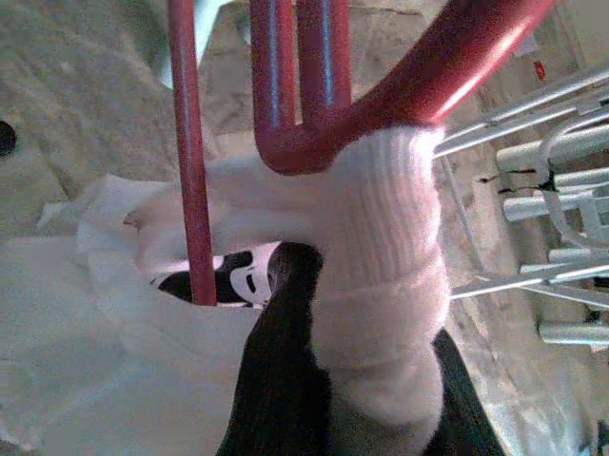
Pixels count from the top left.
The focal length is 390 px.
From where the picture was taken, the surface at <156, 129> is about 769 mm away.
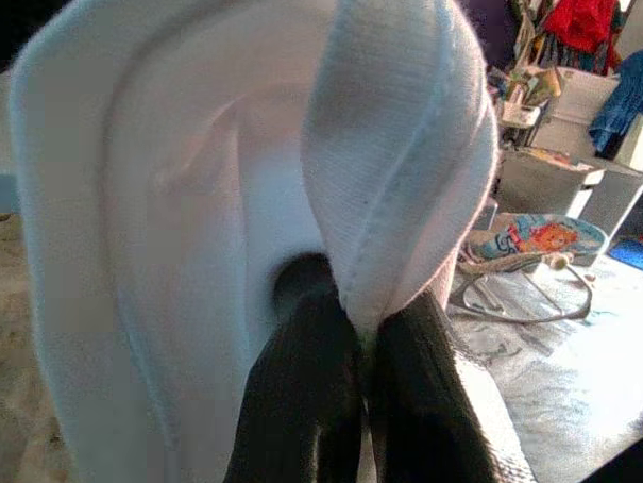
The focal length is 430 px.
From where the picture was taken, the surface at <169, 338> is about 104 mm away.
